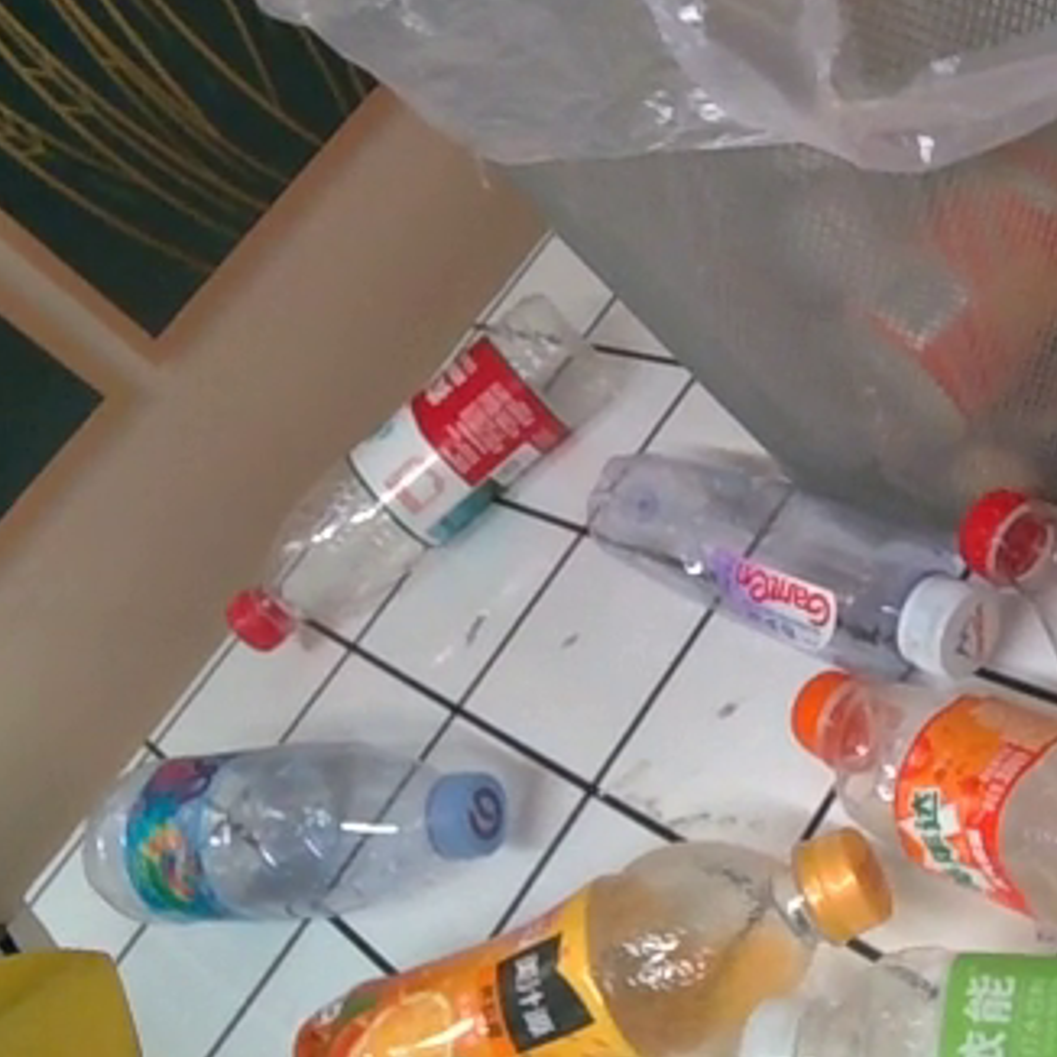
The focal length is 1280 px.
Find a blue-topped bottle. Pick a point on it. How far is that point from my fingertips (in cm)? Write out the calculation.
Where the fingertips would meet: pixel (740, 1011), depth ≈ 9.3 cm
Blue-topped bottle: pixel (299, 831), depth ≈ 48.9 cm
Ahead = object depth − fingertip depth = 48.9 − 9.3 = 39.6 cm
Right of the fingertips ≈ -16.0 cm
Down from the fingertips ≈ 7.8 cm
Total distance = √(ahead² + right² + down²) = √(39.6² + (-16.0)² + 7.8²) = 43.4 cm
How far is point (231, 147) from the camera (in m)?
0.733
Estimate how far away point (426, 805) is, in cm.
47.2
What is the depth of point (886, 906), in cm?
37.4
